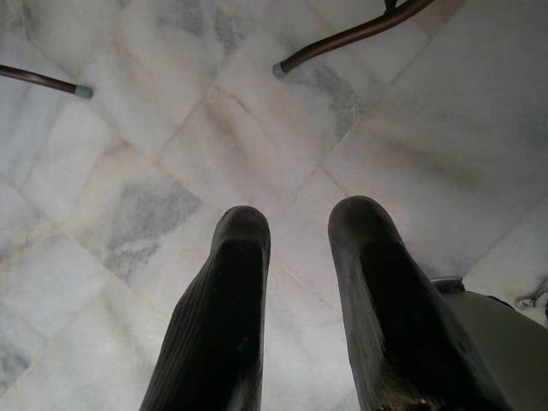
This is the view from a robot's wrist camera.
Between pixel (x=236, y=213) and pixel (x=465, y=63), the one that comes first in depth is pixel (x=236, y=213).
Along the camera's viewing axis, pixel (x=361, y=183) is 24.6 inches out.
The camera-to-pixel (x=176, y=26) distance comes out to 27.7 inches.
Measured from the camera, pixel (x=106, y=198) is 29.0 inches away.
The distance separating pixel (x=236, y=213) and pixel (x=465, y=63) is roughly 25.2 inches.
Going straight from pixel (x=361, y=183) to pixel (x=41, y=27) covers 32.0 inches.
